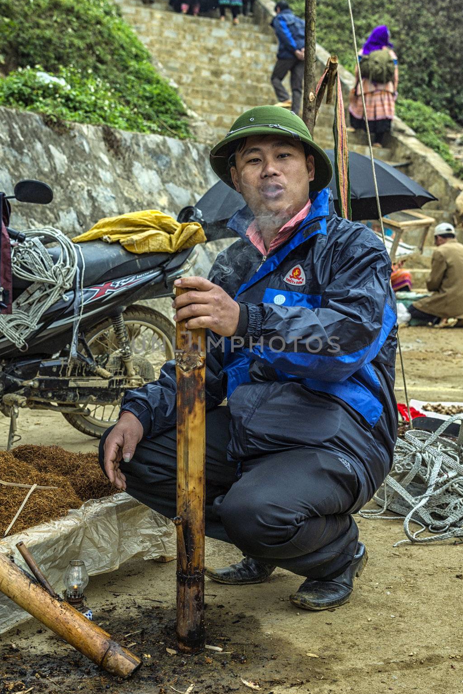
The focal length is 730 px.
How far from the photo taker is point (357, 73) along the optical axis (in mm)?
4252

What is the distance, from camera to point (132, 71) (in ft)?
34.1

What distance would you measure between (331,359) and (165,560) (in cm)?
141

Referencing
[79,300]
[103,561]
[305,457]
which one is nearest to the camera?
[305,457]

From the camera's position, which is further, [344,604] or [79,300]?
[79,300]

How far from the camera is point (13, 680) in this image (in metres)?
2.19

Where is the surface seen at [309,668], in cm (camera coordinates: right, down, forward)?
(24, 99, 226)

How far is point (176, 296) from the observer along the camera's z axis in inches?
88.7

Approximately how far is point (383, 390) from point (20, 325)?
2.32 meters

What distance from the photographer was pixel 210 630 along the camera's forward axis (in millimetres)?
2521

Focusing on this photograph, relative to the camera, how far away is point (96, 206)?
7515 mm

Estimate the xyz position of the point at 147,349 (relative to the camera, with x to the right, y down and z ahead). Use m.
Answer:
(-0.60, 0.02, 5.22)

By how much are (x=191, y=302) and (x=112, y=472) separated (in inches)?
31.9

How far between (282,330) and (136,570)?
146 centimetres

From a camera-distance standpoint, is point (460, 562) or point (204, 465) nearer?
point (204, 465)

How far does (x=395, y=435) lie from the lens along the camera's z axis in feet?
8.62

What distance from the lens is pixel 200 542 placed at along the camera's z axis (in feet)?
7.68

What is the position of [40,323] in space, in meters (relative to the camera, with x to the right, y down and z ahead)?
(-1.10, -0.14, 4.19)

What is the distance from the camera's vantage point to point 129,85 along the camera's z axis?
9871mm

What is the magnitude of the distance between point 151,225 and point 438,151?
11921 millimetres

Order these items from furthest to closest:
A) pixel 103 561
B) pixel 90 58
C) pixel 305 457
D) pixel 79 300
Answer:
pixel 90 58 → pixel 79 300 → pixel 103 561 → pixel 305 457

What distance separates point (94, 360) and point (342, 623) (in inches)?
99.3

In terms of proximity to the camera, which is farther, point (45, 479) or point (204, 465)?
point (45, 479)
